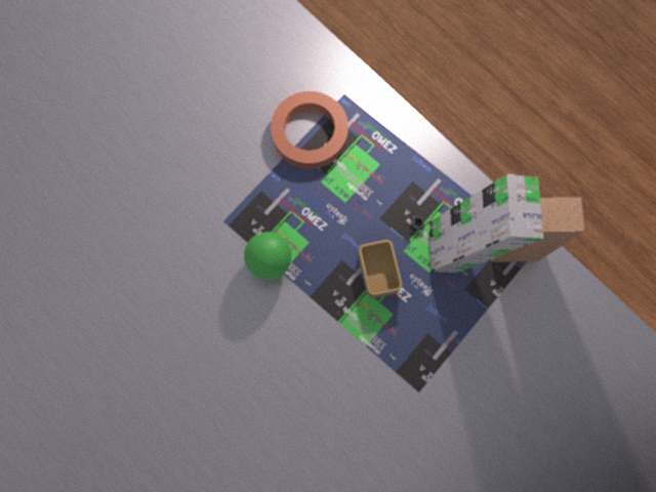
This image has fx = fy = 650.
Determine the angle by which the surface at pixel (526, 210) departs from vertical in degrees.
about 74 deg

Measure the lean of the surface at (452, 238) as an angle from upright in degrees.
about 16 deg

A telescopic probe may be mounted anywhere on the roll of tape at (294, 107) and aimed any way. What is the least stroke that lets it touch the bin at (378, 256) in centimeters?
about 14 centimetres

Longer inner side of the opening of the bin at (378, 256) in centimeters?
about 7 centimetres

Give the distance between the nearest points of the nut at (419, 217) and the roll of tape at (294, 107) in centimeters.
about 15 centimetres

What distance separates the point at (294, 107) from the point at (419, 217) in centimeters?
about 25 centimetres

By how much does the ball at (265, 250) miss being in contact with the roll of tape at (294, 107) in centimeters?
about 12 centimetres

